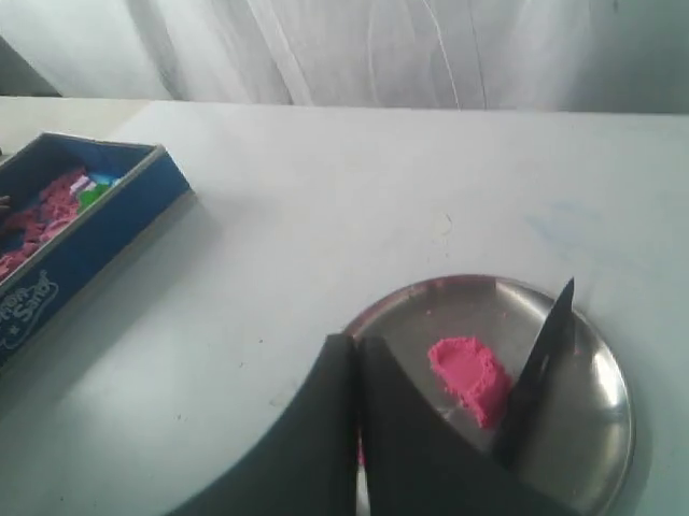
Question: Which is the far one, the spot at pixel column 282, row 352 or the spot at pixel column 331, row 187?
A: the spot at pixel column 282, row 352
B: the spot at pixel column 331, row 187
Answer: B: the spot at pixel column 331, row 187

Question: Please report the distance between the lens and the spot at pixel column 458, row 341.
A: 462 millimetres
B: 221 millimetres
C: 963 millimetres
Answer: A: 462 millimetres

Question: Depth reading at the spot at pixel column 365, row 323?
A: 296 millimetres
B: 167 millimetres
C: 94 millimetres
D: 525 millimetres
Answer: D: 525 millimetres

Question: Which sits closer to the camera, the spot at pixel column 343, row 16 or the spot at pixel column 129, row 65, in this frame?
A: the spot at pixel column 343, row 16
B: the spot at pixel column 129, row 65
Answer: A: the spot at pixel column 343, row 16

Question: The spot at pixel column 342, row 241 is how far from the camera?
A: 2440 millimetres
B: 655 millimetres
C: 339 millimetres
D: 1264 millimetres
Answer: B: 655 millimetres

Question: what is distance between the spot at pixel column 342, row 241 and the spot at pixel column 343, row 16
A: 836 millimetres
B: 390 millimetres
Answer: B: 390 millimetres

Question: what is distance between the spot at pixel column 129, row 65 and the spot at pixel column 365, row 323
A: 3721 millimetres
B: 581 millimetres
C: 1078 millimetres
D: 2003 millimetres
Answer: C: 1078 millimetres

